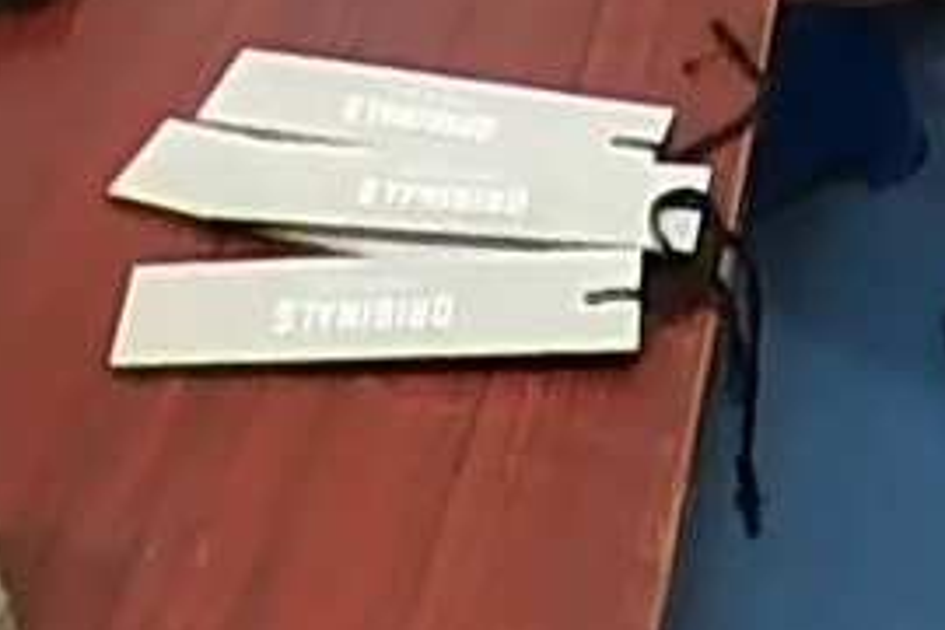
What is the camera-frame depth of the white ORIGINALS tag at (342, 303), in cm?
50.0
